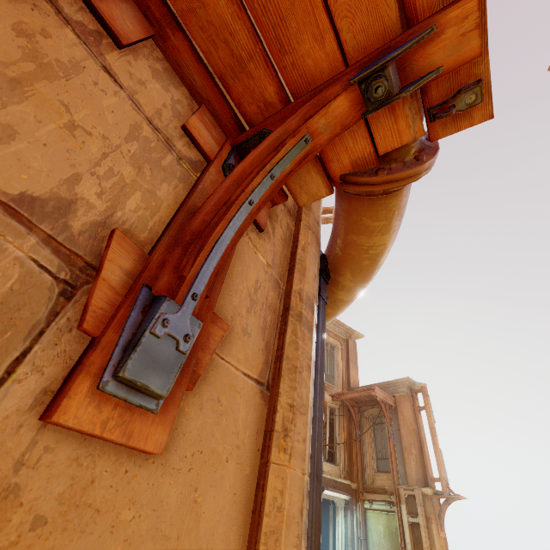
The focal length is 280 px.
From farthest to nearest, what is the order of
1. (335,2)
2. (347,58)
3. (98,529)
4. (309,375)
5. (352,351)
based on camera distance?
(352,351), (309,375), (347,58), (335,2), (98,529)

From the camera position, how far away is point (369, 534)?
11.9 meters

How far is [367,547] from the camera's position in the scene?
38.5 ft

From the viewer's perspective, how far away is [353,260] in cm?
223

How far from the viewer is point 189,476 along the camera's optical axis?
2.90 feet

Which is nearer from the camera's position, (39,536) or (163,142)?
(39,536)

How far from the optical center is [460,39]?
1101mm

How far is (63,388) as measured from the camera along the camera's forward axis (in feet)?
2.11

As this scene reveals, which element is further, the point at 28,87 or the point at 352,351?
the point at 352,351

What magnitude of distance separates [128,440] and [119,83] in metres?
1.24

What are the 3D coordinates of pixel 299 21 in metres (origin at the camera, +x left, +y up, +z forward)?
(-0.11, 1.10, 1.19)

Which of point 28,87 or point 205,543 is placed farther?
point 205,543

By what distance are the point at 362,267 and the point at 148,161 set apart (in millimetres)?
1742

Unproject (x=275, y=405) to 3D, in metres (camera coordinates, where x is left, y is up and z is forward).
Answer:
(0.00, -0.60, 1.27)

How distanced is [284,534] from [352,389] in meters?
16.5

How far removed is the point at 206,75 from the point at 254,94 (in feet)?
0.84

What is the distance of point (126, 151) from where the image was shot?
1012 millimetres

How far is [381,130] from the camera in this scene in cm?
146

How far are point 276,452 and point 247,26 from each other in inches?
73.3

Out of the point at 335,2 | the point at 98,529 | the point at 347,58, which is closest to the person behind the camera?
the point at 98,529

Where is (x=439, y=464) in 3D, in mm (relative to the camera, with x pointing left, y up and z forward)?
(-6859, -7897, 11461)

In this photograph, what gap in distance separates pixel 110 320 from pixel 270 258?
1.10m

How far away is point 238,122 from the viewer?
1.54 meters
